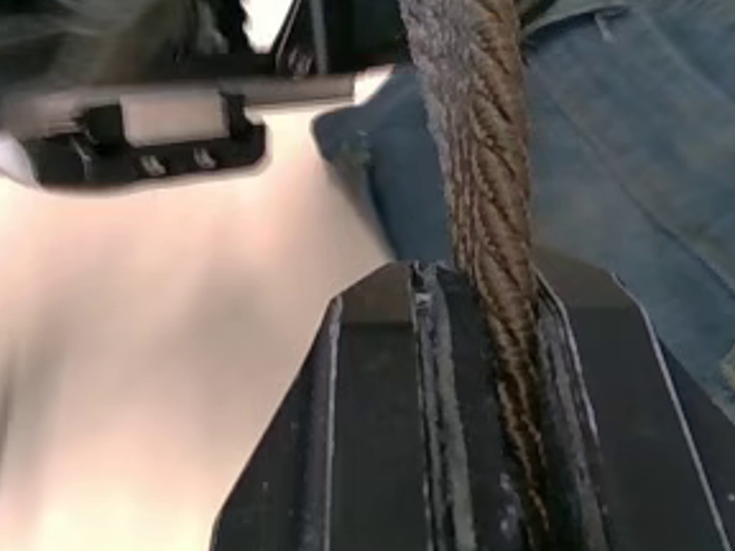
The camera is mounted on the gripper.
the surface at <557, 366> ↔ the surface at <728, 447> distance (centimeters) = 1.2
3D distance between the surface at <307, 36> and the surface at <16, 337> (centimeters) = 29.3
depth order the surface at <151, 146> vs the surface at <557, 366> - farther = surface at <151, 146>
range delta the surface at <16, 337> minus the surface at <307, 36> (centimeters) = 24.7
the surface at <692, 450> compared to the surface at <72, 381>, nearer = surface at <692, 450>
